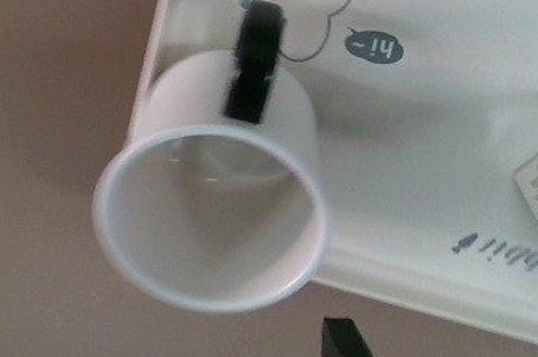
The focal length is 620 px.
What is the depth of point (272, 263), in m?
0.281
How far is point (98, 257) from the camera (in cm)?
38.7
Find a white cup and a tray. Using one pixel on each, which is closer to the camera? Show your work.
White cup: at (211, 214), depth ≈ 32.5 cm
Tray: at (462, 23), depth ≈ 28.4 cm
Compare the depths: 28.4 < 32.5
Answer: tray
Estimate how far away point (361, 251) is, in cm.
35.4
